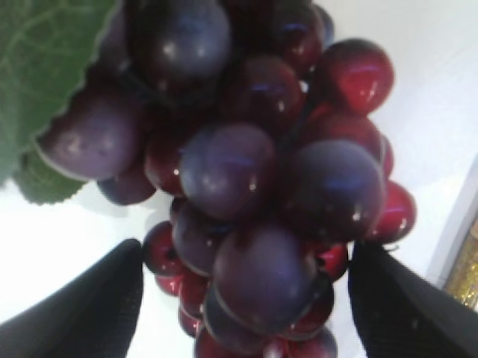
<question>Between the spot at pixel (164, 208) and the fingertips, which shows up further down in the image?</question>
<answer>the fingertips</answer>
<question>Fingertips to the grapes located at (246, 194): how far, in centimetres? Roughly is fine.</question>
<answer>6 centimetres</answer>
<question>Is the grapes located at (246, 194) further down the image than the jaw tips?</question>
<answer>no</answer>
